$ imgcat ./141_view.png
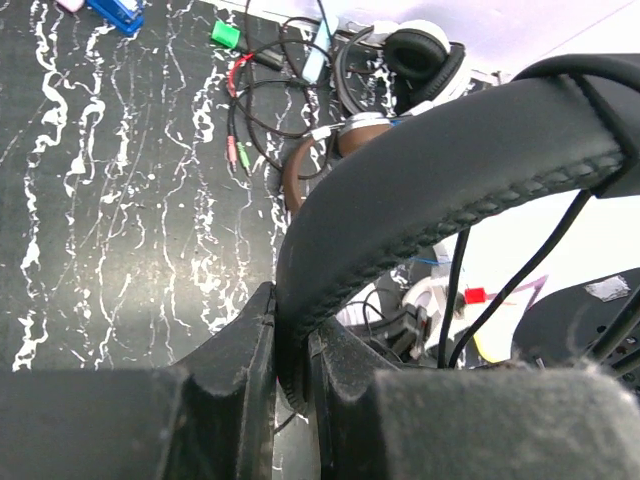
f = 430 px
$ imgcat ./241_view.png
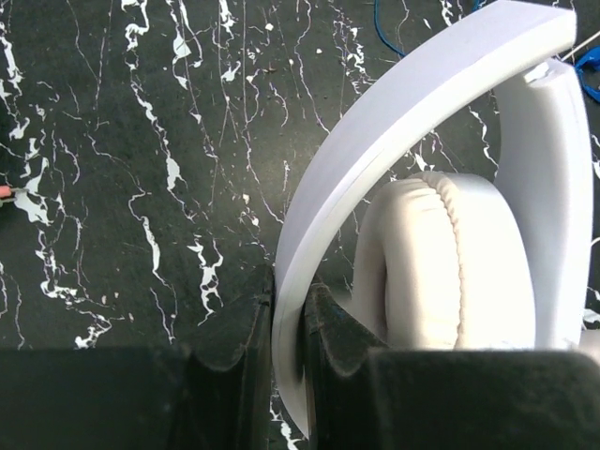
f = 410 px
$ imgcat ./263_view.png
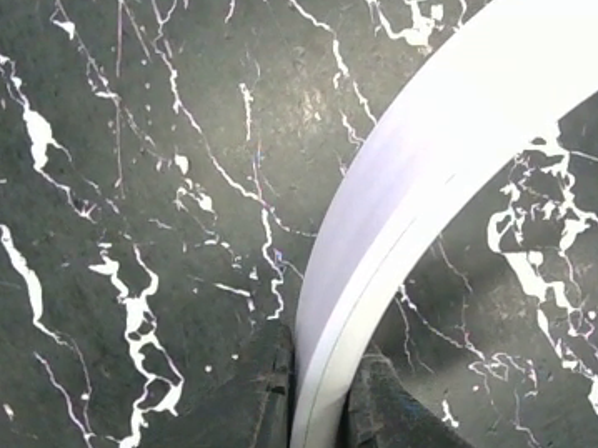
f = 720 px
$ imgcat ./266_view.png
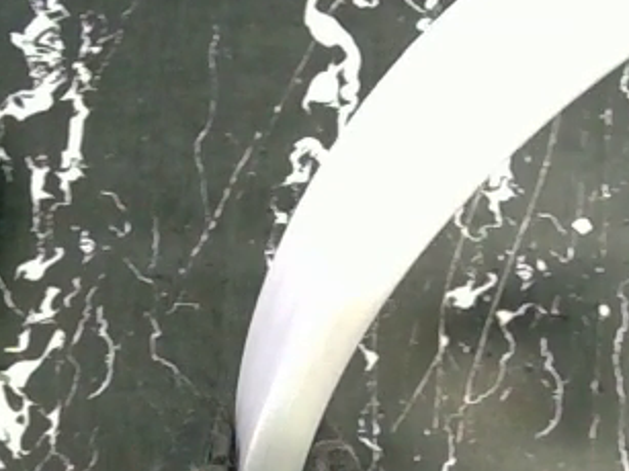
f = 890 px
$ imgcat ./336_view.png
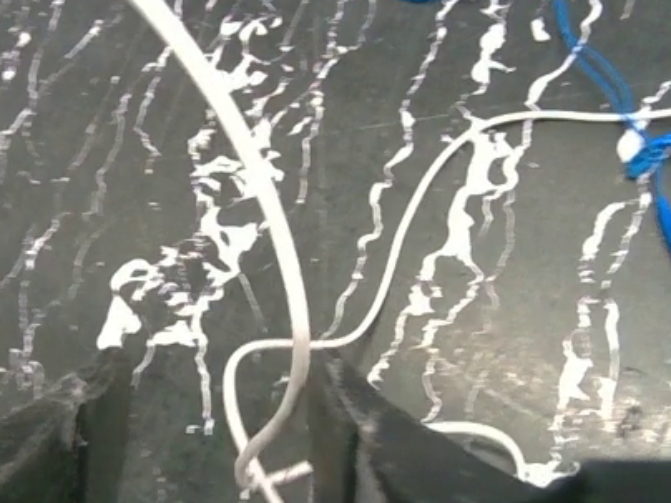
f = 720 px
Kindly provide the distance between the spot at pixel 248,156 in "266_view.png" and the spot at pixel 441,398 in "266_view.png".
13.4 centimetres.

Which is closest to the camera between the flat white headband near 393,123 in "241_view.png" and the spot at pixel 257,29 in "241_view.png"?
The flat white headband near 393,123 in "241_view.png".

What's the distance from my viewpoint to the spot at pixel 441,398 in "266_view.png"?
36.4 centimetres.

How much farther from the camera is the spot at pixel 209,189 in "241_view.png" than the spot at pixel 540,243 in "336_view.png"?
5.5 centimetres.

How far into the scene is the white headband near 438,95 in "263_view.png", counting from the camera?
9.3 centimetres.

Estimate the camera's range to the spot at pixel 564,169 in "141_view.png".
7.4 centimetres.

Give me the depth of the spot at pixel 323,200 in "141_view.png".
9.7 centimetres.

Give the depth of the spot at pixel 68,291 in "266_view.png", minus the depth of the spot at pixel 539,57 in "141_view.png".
-41.6 centimetres.

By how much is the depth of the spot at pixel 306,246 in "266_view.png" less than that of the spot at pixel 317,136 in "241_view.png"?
26.7 centimetres.

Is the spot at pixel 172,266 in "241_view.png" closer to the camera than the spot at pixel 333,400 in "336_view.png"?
No.

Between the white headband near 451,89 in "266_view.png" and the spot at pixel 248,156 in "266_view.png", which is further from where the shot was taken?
The spot at pixel 248,156 in "266_view.png".

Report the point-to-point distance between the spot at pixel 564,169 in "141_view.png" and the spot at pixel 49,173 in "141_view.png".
51.7 centimetres.

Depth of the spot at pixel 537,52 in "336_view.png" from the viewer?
32.8 centimetres.

